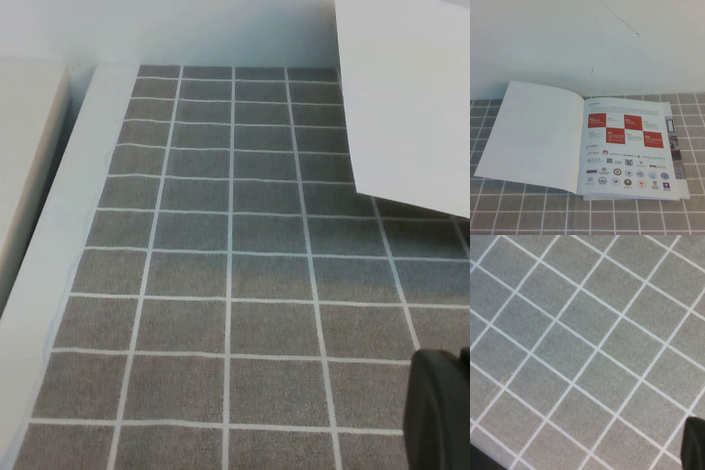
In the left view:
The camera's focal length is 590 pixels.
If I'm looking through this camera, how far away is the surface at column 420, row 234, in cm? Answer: around 38.0 cm
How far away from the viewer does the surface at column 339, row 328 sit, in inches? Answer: around 12.5 in
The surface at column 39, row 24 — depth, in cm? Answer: around 53.9 cm
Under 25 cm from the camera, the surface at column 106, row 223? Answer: no
